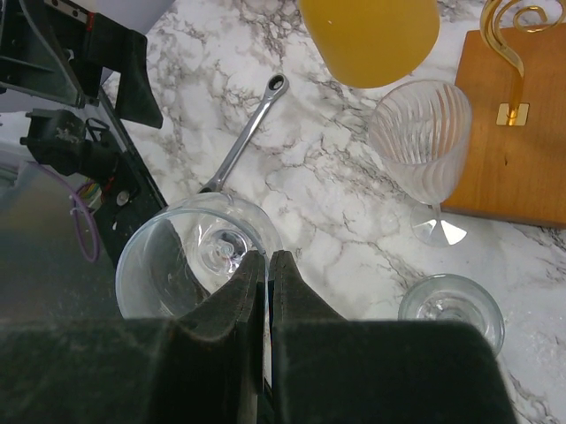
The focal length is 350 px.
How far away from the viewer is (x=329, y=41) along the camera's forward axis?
0.696 ft

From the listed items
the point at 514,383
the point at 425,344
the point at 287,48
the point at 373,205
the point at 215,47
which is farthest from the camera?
the point at 215,47

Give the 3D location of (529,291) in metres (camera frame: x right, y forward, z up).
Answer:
(0.224, 0.315, -0.071)

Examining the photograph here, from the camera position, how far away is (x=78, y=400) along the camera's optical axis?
29 mm

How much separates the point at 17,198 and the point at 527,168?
965 mm

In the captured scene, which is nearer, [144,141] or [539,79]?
[539,79]

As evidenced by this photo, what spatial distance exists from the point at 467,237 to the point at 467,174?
0.063m

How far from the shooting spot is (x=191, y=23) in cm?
67.6

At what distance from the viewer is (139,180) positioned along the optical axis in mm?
605

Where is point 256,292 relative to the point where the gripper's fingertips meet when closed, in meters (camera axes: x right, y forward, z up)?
(-0.002, -0.053, -0.002)

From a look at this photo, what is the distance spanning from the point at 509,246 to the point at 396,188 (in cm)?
12.6

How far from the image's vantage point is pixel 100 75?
1.266ft

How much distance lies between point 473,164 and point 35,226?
0.806 metres

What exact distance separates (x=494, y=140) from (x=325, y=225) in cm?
20.1

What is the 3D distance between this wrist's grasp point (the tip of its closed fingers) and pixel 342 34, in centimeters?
14.1

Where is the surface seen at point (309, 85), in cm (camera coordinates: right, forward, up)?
(3.4, 49.9, 18.5)

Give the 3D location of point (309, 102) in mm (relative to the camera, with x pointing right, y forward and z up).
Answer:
(35, 489, 157)

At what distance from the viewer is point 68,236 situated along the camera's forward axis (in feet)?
2.153

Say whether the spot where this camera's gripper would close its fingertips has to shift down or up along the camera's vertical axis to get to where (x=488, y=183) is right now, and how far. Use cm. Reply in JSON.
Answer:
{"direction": "up", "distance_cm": 4.9}

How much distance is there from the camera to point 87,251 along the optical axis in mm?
616

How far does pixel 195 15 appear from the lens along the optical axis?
67.9 centimetres

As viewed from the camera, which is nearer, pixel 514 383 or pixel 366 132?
pixel 514 383

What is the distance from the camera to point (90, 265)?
0.602m

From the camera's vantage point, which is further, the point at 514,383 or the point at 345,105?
the point at 345,105

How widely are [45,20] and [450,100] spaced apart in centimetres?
33.1

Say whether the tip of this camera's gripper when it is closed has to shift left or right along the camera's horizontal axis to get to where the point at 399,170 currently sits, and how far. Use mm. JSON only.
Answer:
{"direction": "right", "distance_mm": 72}

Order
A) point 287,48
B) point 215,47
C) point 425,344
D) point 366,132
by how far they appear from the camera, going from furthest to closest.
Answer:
point 215,47, point 287,48, point 366,132, point 425,344
